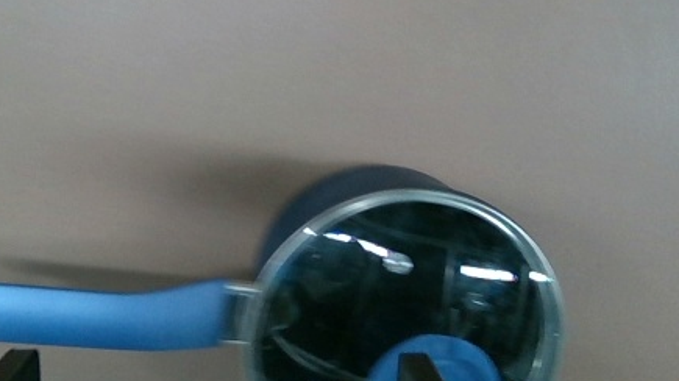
Turn the picture a quarter turn counterclockwise: would the pot handle be below or above the lid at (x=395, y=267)?
Answer:
below
Placing cropped thumbnails of the lid and the pot handle side by side in their original left-to-right order, which would be at the right end, the lid or the pot handle?
Answer:
the lid
